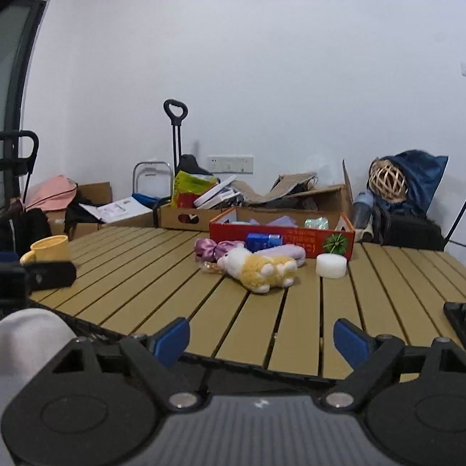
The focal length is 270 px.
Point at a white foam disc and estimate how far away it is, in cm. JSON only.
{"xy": [330, 266], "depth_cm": 47.9}
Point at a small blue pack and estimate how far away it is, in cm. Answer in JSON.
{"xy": [263, 240], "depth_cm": 55.0}
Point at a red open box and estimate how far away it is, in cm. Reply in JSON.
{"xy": [283, 233], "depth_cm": 56.7}
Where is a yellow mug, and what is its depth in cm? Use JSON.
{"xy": [48, 249], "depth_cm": 40.7}
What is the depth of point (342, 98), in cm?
106.9
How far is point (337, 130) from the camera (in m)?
1.129
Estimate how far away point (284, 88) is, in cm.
111.2
